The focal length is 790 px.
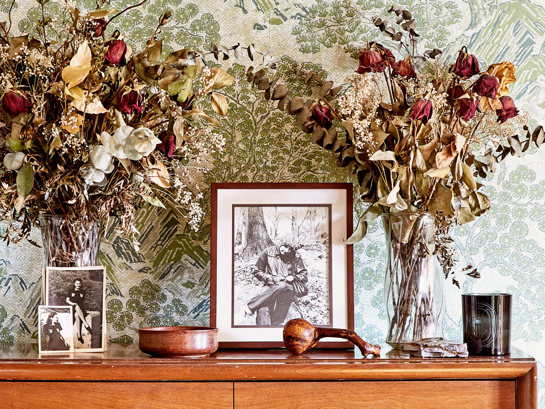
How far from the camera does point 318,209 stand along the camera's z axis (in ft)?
5.92

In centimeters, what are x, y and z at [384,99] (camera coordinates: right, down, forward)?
(27, -25, 191)

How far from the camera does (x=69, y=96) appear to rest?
1532 millimetres

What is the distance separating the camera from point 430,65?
1959mm

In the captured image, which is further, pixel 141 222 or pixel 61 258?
pixel 141 222

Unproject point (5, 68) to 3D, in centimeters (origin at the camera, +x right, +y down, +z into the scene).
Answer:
(-54, -27, 161)

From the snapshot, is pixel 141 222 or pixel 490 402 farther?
pixel 141 222

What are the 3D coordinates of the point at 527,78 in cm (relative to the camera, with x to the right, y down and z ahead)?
(64, -31, 198)

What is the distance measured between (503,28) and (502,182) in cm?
39

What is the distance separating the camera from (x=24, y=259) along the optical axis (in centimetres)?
195

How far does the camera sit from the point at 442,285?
1.75m

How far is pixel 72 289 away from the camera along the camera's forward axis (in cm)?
160

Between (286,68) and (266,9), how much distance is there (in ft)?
0.51

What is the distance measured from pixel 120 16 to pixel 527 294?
4.02 feet

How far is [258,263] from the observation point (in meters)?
1.78

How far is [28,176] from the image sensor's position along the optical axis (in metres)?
1.57

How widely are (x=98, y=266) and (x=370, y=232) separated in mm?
676

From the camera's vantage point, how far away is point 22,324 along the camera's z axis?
193 centimetres

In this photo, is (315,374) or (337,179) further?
(337,179)

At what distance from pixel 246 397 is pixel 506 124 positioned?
0.83 meters

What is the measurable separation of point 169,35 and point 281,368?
91cm
